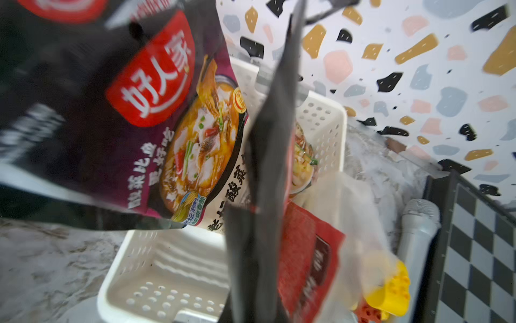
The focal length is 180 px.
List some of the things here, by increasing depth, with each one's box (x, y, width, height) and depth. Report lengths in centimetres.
yellow toy block: [365, 260, 45, 56], 21.6 cm
white plastic basket: [97, 57, 250, 266], 23.1 cm
gray microphone: [388, 199, 52, 124], 29.1 cm

